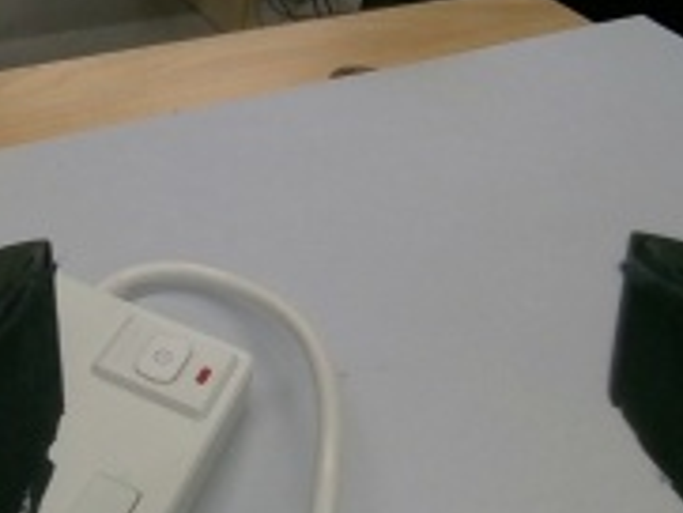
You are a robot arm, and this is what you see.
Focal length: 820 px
Is pixel (133, 326) more in the foreground than pixel (364, 205)?

yes

Is pixel (122, 371) more in the foreground than pixel (307, 416)?

yes

Is pixel (575, 220) more in the foreground than pixel (386, 420)?

no

Estimate the distance from the camera to pixel (583, 24).

64.8 centimeters

How far apart, point to point, are pixel (133, 326) and pixel (364, 205)?

15.0 centimeters

